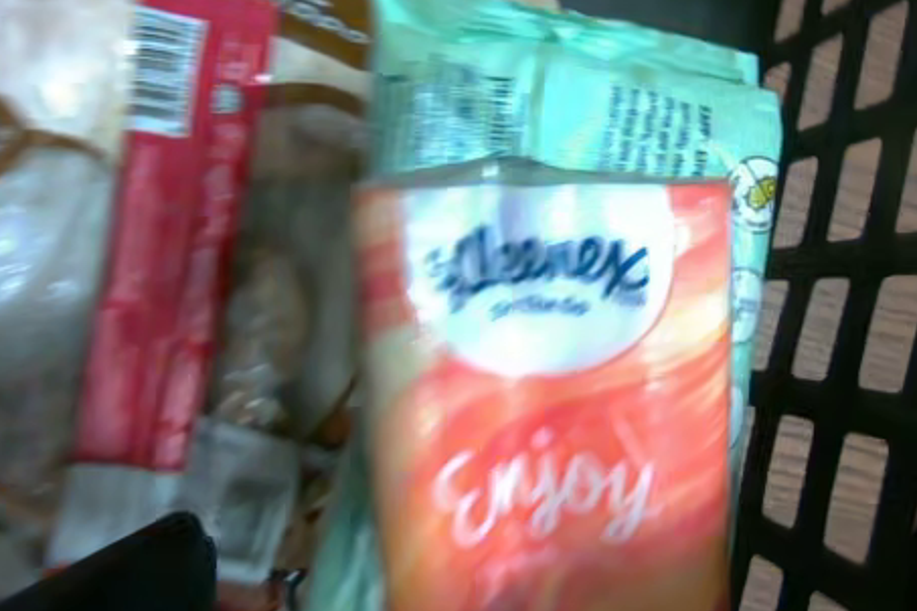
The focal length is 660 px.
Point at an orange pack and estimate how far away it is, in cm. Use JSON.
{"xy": [547, 286], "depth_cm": 8.5}
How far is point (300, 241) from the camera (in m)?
0.180
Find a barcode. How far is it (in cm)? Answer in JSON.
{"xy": [169, 35], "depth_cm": 17.1}
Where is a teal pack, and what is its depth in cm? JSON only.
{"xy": [573, 92], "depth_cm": 10.5}
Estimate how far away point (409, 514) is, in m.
0.084
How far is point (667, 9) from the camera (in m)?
0.230
